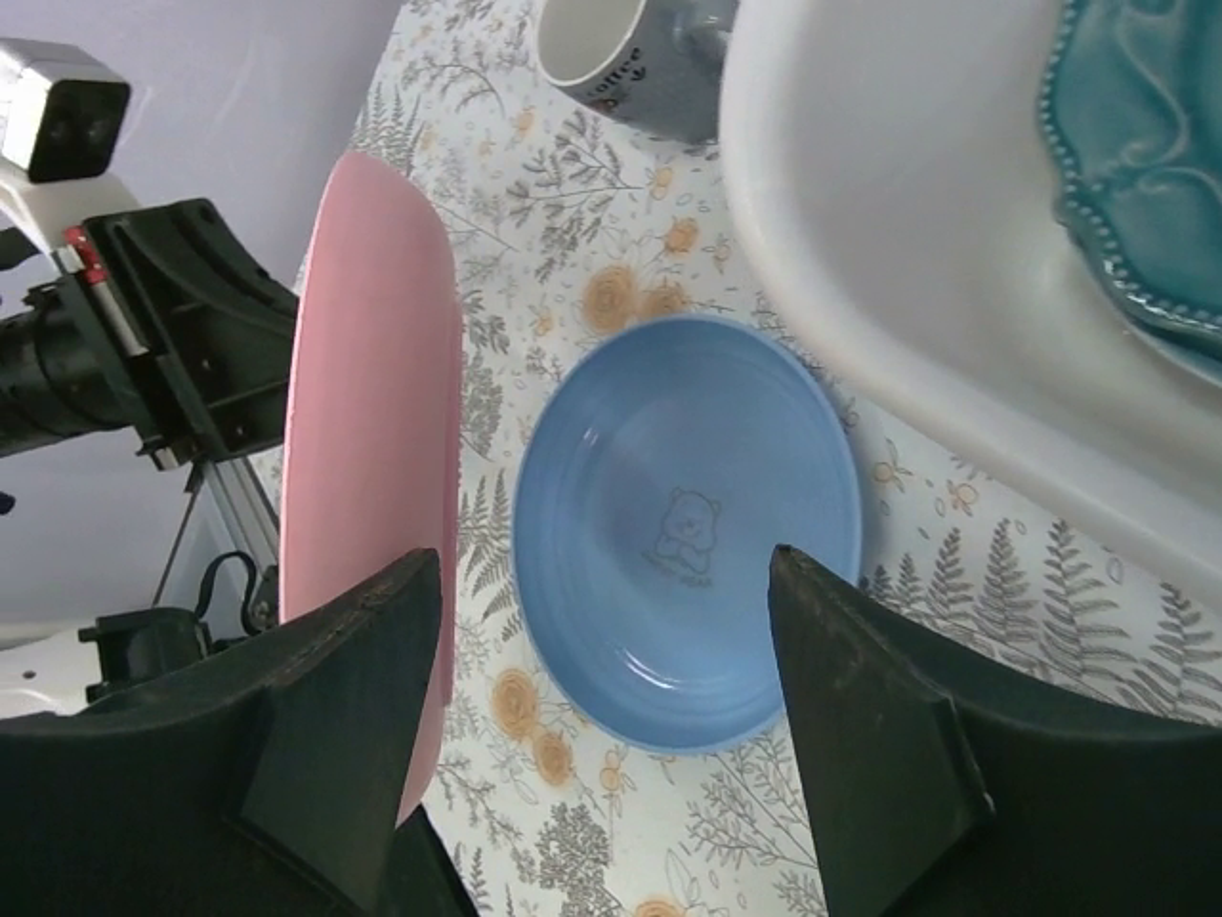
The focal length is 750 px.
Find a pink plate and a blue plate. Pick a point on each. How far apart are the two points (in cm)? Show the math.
Pink plate: at (375, 392), depth ≈ 15.4 cm
Blue plate: at (690, 449), depth ≈ 36.4 cm
Gap across the image ≈ 8.7 cm
Depth gap = 36.4 - 15.4 = 21.0 cm
Total distance = √(gap across the image² + depth gap²) = √(8.7² + 21.0²) = 22.7 cm
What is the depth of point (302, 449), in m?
0.143
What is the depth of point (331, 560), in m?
0.144
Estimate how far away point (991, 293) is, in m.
0.267
